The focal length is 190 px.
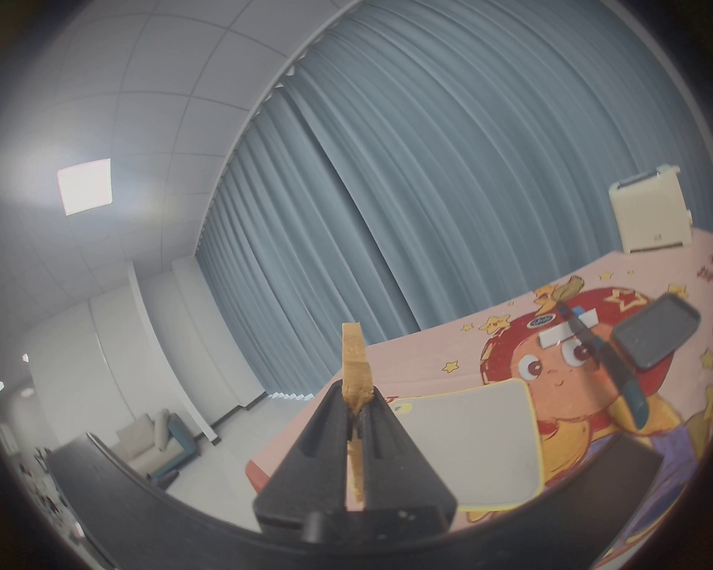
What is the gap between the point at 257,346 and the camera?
2.420 metres

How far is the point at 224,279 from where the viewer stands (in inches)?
94.39

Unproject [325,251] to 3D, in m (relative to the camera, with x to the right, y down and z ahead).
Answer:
(-0.220, -0.236, 1.339)

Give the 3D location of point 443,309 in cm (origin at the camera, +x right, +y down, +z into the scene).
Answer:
(49.3, 14.2, 104.1)

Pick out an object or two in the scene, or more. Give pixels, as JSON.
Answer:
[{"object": "knife", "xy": [606, 355]}]

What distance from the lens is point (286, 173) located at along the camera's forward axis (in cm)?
133.2

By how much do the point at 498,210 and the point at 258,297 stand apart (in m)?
2.224

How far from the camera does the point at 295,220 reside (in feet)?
4.600

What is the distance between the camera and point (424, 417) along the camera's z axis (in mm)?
275

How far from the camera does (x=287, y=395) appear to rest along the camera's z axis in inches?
97.76

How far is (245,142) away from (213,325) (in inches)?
110.50

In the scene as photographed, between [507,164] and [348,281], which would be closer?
[507,164]

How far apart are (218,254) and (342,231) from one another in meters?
2.109

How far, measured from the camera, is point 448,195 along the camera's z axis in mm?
866

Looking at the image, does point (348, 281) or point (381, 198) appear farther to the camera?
point (348, 281)

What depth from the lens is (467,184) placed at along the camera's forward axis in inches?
31.51

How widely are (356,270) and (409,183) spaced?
619mm
